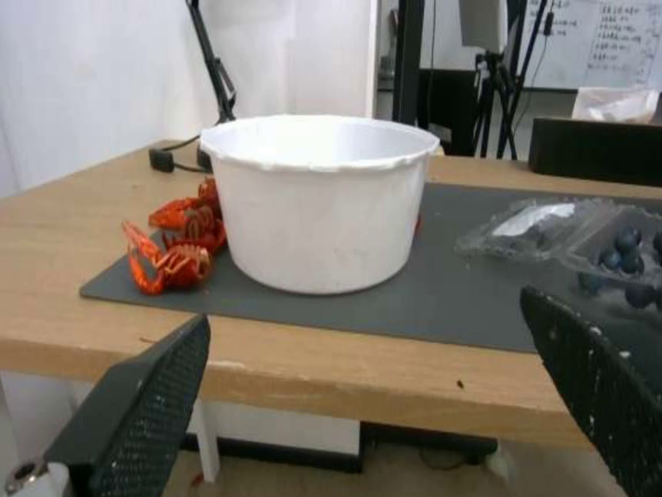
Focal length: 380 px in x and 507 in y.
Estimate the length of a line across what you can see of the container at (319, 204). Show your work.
Real size ≈ 17.0 cm
Edge pixels: (221, 204), (418, 204)
Size in the image = 418 − 221 = 197 px
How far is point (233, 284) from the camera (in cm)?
33.1
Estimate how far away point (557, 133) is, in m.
0.692
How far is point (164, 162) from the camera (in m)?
0.650
